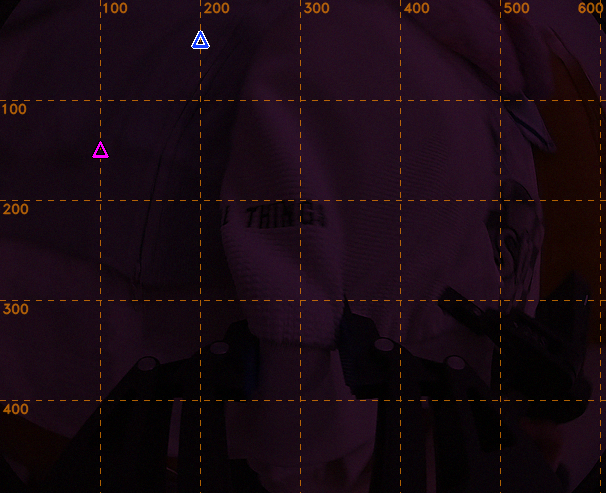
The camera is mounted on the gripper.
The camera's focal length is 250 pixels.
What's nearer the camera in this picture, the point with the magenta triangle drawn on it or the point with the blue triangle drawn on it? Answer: The point with the magenta triangle drawn on it.
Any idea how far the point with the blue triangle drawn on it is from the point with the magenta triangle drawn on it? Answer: 12.3cm.
